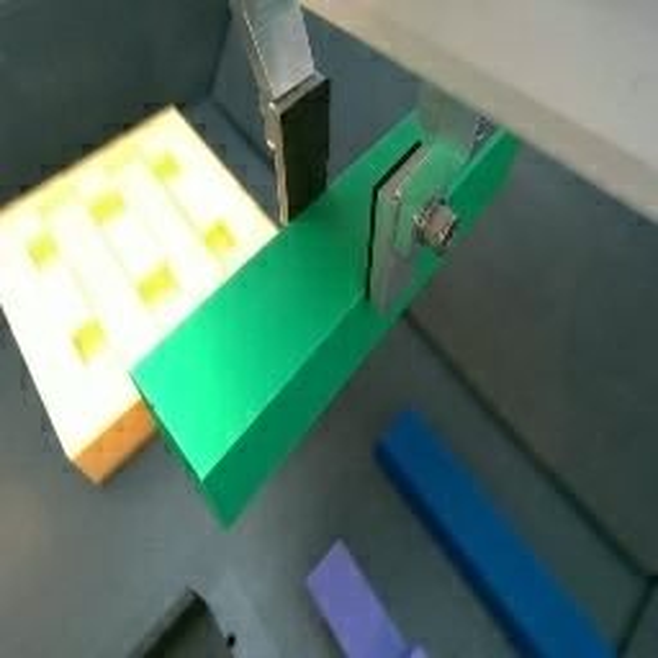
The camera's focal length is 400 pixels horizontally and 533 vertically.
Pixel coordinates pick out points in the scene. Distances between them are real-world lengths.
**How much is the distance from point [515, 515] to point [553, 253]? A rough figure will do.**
Best guess: 174 mm.

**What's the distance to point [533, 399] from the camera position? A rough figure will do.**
Depth: 359 mm.

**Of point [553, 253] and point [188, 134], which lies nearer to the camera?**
That would be point [553, 253].

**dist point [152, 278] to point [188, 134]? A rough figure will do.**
About 153 mm apart.

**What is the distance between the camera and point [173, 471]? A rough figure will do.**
The depth is 352 mm.

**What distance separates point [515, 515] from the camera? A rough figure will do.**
Depth: 346 mm.

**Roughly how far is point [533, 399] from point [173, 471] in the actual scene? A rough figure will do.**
Somewhere around 324 mm.

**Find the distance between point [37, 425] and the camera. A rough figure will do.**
Roughly 365 mm.

